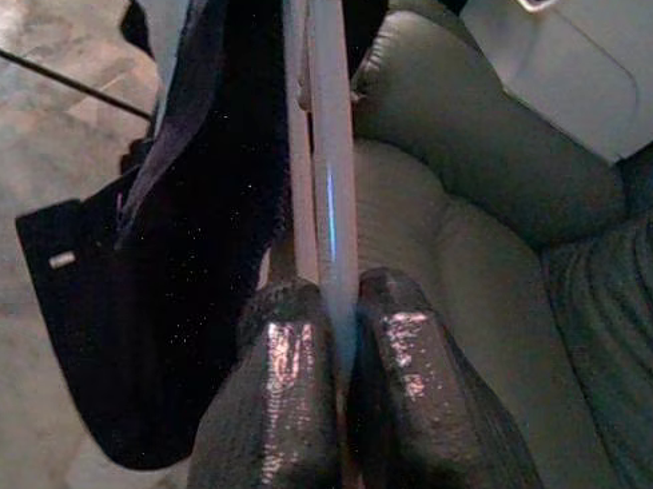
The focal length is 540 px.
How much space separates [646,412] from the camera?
75.6 centimetres

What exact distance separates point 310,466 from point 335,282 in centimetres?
3.4

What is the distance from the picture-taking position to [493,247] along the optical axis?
86.1 centimetres

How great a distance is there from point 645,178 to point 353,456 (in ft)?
3.478

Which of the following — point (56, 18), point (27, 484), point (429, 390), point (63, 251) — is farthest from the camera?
point (56, 18)

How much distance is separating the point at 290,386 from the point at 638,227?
99.0 cm

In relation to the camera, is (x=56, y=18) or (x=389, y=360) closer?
(x=389, y=360)

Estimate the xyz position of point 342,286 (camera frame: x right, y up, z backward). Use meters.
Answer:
(0.002, -0.007, -0.085)

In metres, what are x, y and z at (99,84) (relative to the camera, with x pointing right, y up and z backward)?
(-0.500, 0.351, -1.156)

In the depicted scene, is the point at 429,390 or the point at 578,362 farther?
the point at 578,362

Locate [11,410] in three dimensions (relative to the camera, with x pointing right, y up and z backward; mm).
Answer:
(-440, -232, -717)

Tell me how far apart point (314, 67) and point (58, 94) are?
1160 millimetres

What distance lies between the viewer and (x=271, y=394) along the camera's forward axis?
0.062 meters

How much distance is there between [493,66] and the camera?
0.912 meters

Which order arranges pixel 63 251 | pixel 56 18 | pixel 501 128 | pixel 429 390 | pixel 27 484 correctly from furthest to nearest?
pixel 56 18 > pixel 501 128 > pixel 27 484 > pixel 63 251 > pixel 429 390

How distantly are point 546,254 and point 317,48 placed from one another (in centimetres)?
95.9

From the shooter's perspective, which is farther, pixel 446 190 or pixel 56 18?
pixel 56 18

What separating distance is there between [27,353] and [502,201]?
78.3cm

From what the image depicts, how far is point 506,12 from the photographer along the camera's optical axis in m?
0.909

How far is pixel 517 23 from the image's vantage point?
0.877 meters

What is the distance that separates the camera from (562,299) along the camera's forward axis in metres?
0.888

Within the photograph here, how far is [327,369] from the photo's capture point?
68mm

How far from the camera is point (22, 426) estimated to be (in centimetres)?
71.2
